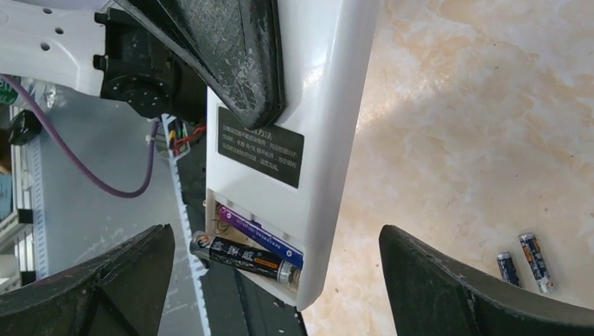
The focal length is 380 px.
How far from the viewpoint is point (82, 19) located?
0.33 metres

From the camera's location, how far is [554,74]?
285 millimetres

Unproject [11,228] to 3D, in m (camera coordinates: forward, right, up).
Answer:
(0.672, -0.536, -0.113)

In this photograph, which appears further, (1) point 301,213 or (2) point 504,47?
(2) point 504,47

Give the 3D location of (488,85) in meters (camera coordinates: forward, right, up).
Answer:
(0.308, 0.154, 0.067)

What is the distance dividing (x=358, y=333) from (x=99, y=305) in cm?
28.8

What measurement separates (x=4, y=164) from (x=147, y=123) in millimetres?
2065

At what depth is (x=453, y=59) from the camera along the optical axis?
0.33m

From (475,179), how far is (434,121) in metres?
0.06

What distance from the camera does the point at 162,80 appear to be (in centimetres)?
36.4

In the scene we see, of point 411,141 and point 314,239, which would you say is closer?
point 314,239

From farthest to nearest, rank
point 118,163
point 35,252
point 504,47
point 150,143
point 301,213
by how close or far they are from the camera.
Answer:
point 35,252 > point 118,163 > point 150,143 > point 504,47 > point 301,213

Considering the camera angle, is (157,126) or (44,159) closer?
(157,126)

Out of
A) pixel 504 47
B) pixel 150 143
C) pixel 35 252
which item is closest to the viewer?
pixel 504 47

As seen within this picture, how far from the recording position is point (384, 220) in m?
0.34

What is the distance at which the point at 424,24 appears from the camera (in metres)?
0.34

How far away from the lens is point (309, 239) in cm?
11.7

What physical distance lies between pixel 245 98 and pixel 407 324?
0.08m

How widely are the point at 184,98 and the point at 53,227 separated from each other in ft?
1.38

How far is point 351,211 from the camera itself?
0.35 metres

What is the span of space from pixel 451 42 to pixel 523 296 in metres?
0.29

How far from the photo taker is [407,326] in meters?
0.12

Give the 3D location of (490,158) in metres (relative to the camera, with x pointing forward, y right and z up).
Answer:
(0.298, 0.152, 0.007)
